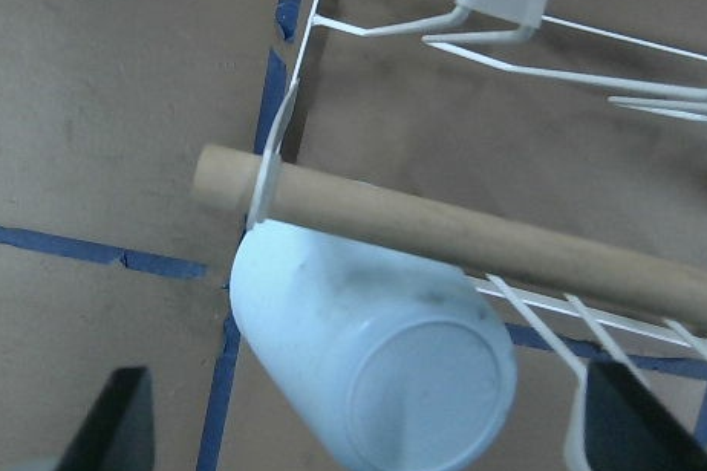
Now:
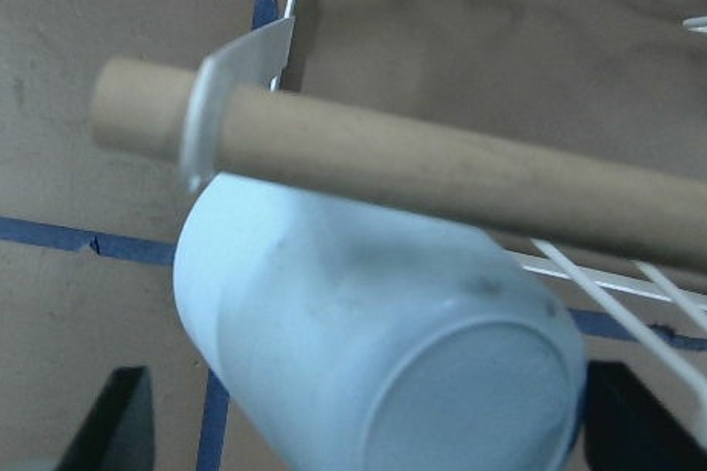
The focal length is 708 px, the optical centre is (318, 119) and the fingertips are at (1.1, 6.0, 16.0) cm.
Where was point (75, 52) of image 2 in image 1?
[117, 100]
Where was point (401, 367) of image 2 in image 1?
[374, 349]
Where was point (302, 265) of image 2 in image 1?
[315, 281]
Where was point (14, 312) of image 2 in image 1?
[51, 314]
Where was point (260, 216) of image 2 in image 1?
[289, 247]
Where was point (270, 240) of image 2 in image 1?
[295, 264]
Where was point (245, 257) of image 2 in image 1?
[278, 275]
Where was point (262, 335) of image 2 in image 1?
[287, 328]
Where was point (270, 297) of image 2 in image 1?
[293, 302]
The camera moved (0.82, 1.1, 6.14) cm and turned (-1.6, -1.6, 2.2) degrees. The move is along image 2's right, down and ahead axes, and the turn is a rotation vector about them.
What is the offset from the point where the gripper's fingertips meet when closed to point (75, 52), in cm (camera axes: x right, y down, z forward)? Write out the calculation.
Match in image 1: (117, 100)
Lens distortion: small
Without the rotation = (117, 100) rotated by (1.6, 1.6, -2.2) degrees = (137, 88)
Parallax in x = 137 - 75 = 62 px
Pixels from centre = 137 - 318 = -181 px
Depth = (focal length × move right - pixels from centre × move ahead) / parallax = (708 × 0.82 - (-181) × 6.14) / 62 = (580.56 - (-1111.34)) / 62 = 1691.9 / 62 = 27.3 cm
Right of the camera = (x - centre x) × depth / focal length = (75 - 318) × 27.3 / 708 = -9.4 cm
Down from the camera = (y - centre y) × depth / focal length = (52 - 119) × 27.3 / 708 = -2.6 cm
Offset = (right, down, depth) - fingertips = (-9.4, -2.6, 27.3) - (1.1, 6.0, 16.0) = (-10.5, -8.6, 11.3) cm
Between the fingers? no
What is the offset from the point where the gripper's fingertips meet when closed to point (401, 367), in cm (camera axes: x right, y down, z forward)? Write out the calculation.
Match in image 1: (374, 349)
Lens distortion: small
Without the rotation = (374, 349) rotated by (1.6, 1.6, -2.2) degrees = (402, 325)
Parallax in y = 325 - 367 = -42 px
Pixels from centre = 325 - 119 = 206 px
Depth = (focal length × move down - pixels from centre × move ahead) / parallax = (708 × 1.1 - 206 × 6.14) / (-42) = (778.8 - 1264.84) / (-42) = -486.04 / (-42) = 11.6 cm
Right of the camera = (x - centre x) × depth / focal length = (401 - 318) × 11.6 / 708 = 1.4 cm
Down from the camera = (y - centre y) × depth / focal length = (367 - 119) × 11.6 / 708 = 4.1 cm
Offset = (right, down, depth) - fingertips = (1.4, 4.1, 11.6) - (1.1, 6.0, 16.0) = (0.3, -1.9, -4.4) cm
Between the fingers? no
